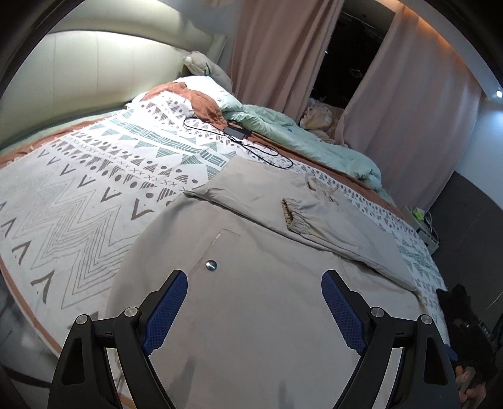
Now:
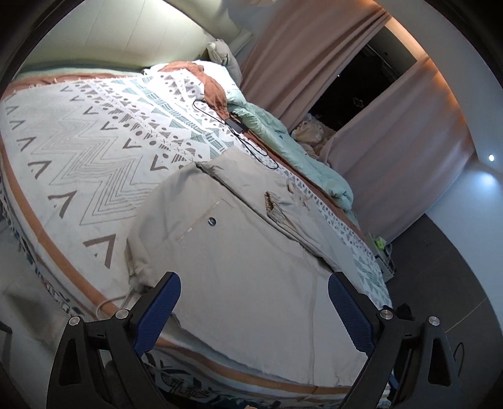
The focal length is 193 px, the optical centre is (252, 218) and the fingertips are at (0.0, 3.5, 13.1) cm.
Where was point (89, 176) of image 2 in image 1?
[66, 248]
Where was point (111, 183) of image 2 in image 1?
[88, 251]
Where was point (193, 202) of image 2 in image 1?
[185, 246]
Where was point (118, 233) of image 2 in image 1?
[100, 310]
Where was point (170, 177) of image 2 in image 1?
[151, 224]
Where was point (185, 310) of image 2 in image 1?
[181, 388]
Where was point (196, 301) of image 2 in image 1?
[195, 372]
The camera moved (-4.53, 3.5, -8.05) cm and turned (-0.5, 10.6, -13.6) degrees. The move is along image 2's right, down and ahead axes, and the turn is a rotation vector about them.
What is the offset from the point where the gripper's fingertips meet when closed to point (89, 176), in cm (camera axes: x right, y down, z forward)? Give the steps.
Match in image 1: (66, 248)
Lens distortion: too large to triangulate
Estimated depth ≈ 19.6 cm
Right of the camera ≈ -23.4 cm
Down from the camera ≈ -5.9 cm
From the fingertips = (right, down, depth) − fingertips = (-23.4, -5.9, 19.6) − (0.0, 3.5, 13.1) = (-23.4, -9.4, 6.5) cm
Between the fingers? no
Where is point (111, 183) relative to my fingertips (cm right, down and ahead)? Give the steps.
Match in image 1: (88, 251)
Lens distortion: too large to triangulate
Estimated depth ≈ 21.9 cm
Right of the camera ≈ -20.4 cm
Down from the camera ≈ -4.9 cm
From the fingertips = (right, down, depth) − fingertips = (-20.4, -4.9, 21.9) − (0.0, 3.5, 13.1) = (-20.4, -8.4, 8.8) cm
Between the fingers? no
